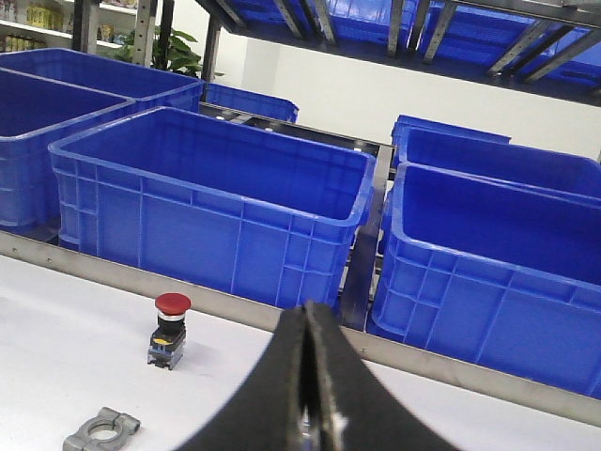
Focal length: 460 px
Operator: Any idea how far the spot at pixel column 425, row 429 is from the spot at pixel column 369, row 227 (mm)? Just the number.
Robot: 834
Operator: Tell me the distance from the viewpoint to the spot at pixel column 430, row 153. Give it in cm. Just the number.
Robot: 108.9
